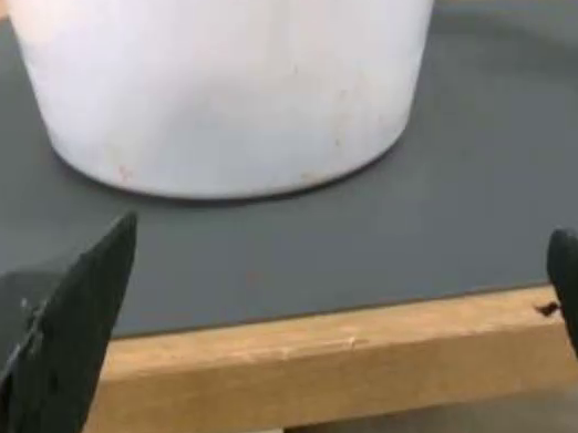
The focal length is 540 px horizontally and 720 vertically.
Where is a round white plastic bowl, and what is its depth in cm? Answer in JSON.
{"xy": [219, 19], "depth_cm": 18.6}
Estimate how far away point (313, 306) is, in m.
0.182
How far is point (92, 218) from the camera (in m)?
0.222
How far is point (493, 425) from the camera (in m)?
1.219
